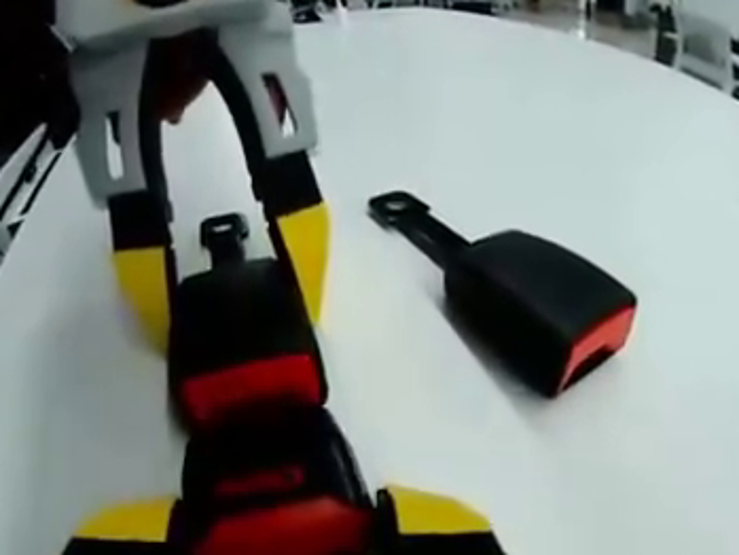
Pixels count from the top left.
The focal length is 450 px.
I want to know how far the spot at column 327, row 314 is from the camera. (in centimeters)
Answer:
19.0 cm
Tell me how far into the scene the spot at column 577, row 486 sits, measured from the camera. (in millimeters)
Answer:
124 mm
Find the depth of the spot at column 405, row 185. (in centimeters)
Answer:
28.4 cm
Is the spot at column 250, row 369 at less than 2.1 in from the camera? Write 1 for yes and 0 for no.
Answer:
0
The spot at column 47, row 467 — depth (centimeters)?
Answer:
12.2 cm
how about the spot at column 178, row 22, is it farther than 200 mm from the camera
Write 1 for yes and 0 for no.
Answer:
0
